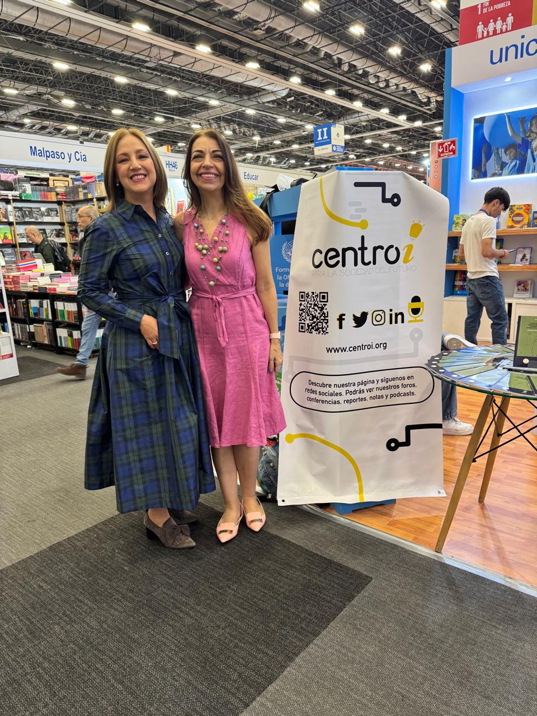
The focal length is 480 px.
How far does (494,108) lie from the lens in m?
5.55

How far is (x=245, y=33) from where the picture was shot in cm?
877

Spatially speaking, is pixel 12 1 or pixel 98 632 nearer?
pixel 98 632

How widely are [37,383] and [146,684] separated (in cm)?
402

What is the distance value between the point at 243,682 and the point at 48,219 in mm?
8556

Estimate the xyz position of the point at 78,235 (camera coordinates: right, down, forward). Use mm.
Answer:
(-3323, -2142, 8453)

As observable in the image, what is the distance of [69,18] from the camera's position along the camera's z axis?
7535mm

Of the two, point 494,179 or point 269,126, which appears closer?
point 494,179

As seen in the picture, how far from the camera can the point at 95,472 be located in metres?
1.93

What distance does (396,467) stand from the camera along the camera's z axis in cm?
220

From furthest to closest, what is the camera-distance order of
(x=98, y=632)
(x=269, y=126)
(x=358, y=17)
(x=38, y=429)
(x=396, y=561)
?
(x=269, y=126) > (x=358, y=17) > (x=38, y=429) > (x=396, y=561) > (x=98, y=632)

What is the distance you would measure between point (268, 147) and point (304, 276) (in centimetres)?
1830

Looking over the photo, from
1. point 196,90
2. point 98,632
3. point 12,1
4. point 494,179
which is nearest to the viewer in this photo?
point 98,632

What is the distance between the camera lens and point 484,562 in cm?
188

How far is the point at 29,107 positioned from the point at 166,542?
46.7 ft

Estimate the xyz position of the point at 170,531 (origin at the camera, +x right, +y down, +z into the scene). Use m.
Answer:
(-0.42, 0.73, 2.05)

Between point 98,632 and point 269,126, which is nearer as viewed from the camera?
point 98,632

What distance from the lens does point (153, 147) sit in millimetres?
1832

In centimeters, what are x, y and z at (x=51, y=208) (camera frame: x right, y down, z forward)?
(-376, -260, 841)

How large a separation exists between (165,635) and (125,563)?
1.53 ft

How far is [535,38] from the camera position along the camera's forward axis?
4750 mm

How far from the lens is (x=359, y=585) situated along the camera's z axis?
1.75 metres

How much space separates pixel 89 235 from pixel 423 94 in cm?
1331
